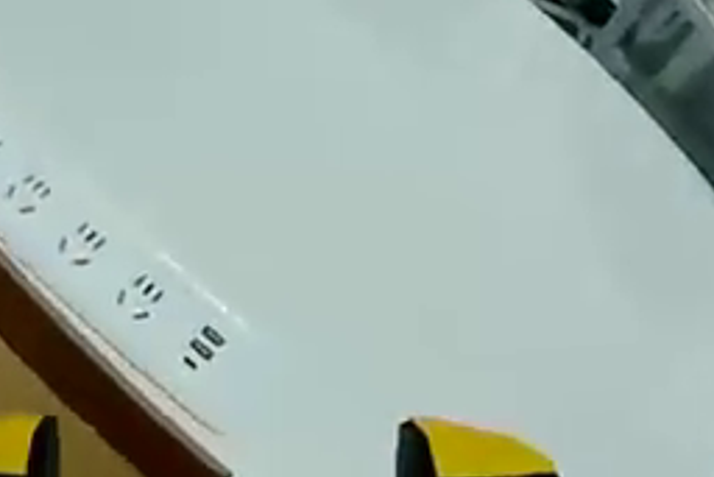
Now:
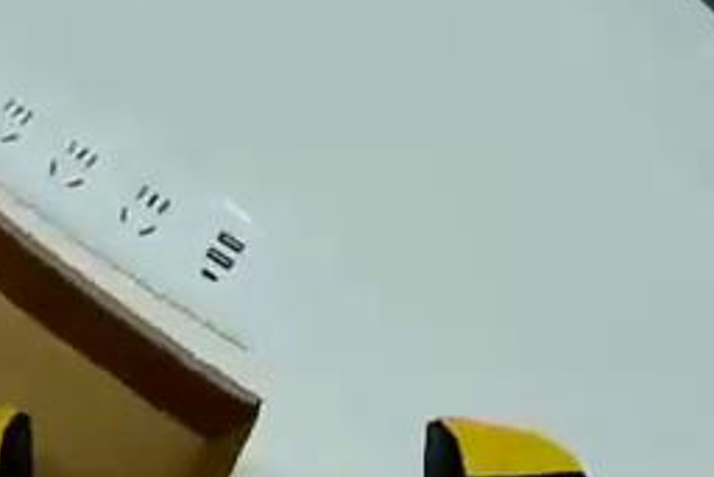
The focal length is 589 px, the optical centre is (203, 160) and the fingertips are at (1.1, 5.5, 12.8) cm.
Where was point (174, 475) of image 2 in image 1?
out of view
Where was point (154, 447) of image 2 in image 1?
out of view
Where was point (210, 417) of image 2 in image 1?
out of view
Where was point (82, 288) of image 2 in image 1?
[80, 347]
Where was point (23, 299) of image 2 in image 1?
[24, 351]
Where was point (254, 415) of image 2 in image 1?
out of view
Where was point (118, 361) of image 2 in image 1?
[104, 418]
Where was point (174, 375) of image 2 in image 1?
[154, 437]
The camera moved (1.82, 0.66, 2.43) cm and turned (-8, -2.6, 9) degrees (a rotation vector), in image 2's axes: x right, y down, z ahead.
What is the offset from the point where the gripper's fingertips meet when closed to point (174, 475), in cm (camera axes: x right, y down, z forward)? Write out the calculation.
In image 1: out of view, so can't triangulate
Depth ≈ 17.2 cm
Right of the camera ≈ -1.0 cm
Down from the camera ≈ 10.3 cm
From the fingertips = (right, down, depth) - fingertips = (-1.0, 10.3, 17.2) - (1.1, 5.5, 12.8) = (-2.1, 4.8, 4.4) cm
Between the fingers? no
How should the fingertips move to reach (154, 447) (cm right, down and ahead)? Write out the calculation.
In image 1: out of view, so can't triangulate
Depth ≈ 17.6 cm
Right of the camera ≈ -1.6 cm
Down from the camera ≈ 9.4 cm
From the fingertips = (right, down, depth) - fingertips = (-1.6, 9.4, 17.6) - (1.1, 5.5, 12.8) = (-2.7, 3.9, 4.8) cm
Between the fingers? no
